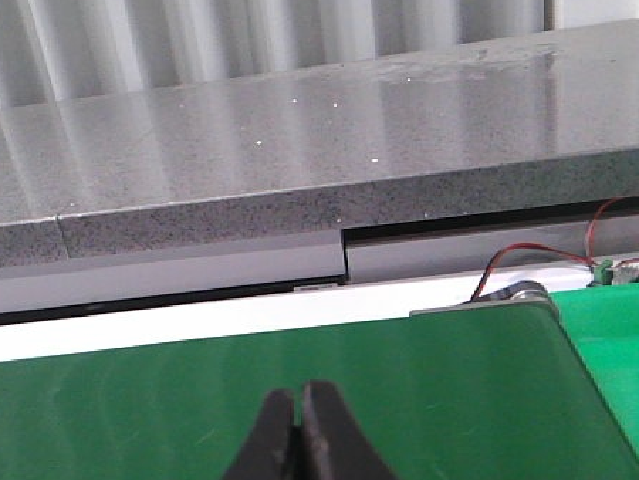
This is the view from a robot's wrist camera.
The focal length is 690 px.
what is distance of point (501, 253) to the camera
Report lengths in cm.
About 53.4 cm.

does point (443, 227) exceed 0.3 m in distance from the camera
Yep.

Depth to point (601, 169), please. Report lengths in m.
About 0.514 m.

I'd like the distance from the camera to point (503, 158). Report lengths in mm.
About 526 mm.

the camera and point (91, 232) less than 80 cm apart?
Yep.

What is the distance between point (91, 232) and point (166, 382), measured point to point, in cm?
About 23.5 cm.

